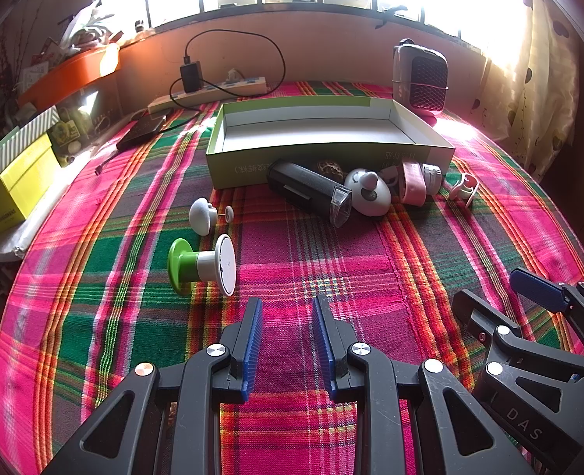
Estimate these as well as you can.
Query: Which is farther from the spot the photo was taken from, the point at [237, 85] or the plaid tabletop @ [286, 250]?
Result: the point at [237, 85]
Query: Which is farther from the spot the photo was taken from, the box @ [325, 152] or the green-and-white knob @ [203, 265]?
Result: the box
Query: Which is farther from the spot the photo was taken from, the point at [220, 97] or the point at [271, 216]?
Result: the point at [220, 97]
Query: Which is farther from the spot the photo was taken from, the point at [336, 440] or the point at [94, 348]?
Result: the point at [94, 348]
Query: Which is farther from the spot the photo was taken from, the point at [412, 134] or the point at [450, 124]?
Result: the point at [450, 124]
